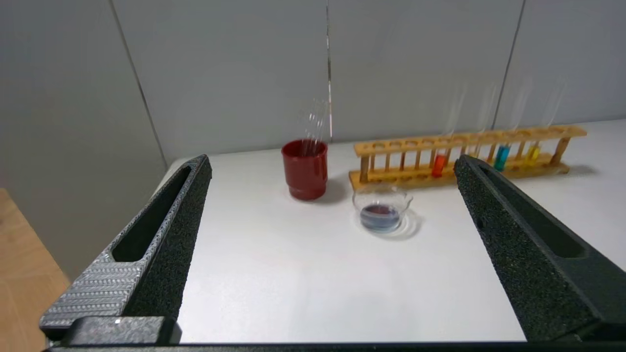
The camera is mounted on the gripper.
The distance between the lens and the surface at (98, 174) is 30.8 inches.
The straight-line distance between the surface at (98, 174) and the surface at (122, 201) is 3.5 inches.
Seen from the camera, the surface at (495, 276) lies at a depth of 15.5 inches.
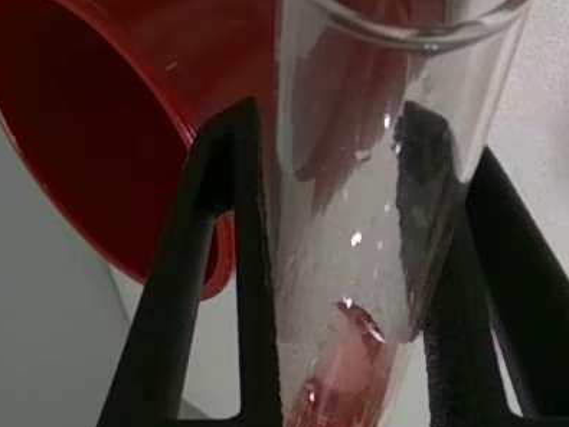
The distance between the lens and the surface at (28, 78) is 8.8 inches.
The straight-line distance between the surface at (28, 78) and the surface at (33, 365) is 11.8 inches.
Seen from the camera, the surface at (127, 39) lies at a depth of 6.5 inches.
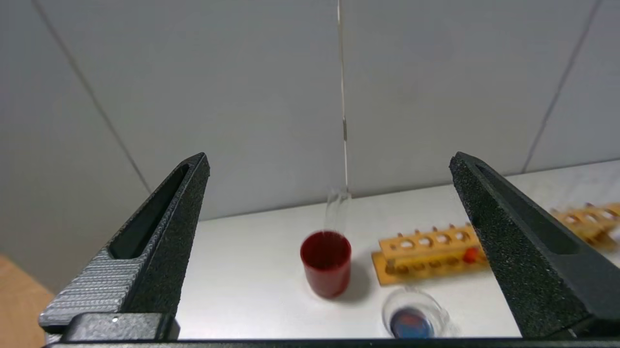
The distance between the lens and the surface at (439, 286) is 20.5 inches.
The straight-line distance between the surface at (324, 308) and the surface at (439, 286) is 7.7 inches.
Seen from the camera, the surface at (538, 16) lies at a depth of 19.0 inches.
